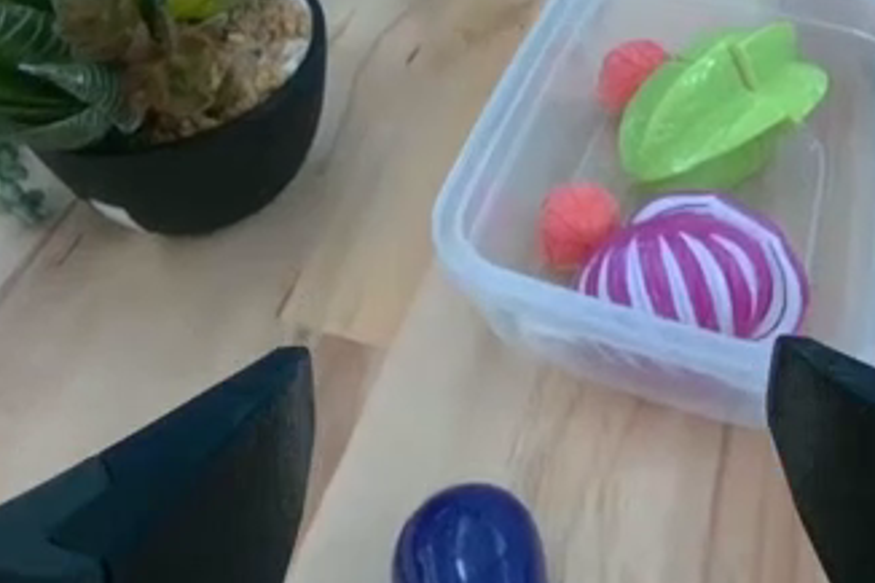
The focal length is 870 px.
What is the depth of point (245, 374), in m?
0.10
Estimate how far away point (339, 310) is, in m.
0.28
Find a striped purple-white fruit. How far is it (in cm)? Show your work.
Location: (696, 264)
Opposite edges: (614, 234), (805, 289)
Size in the image = sqrt((805 - 614)**2 + (289 - 234)**2) = 199 px
Physical size ~ 5.3 cm
Distance = focal length * physical size / size in the image = 870 * 5.3 / 199 = 23.2 cm
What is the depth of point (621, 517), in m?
0.23
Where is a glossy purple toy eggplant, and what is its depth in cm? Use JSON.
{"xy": [468, 552], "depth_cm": 19.1}
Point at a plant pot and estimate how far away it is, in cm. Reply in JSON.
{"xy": [189, 184], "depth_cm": 26.1}
